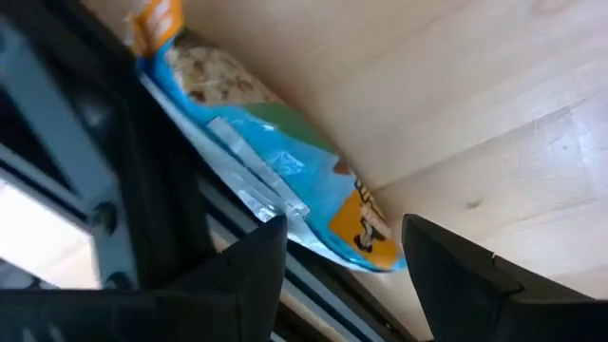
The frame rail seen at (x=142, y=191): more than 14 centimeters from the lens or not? Nope.
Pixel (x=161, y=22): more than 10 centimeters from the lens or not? Nope.
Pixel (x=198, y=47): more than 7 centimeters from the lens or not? Yep.
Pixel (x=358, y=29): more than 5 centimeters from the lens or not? Yep.
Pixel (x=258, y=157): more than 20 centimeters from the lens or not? Nope.
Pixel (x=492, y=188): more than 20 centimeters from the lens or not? Nope.
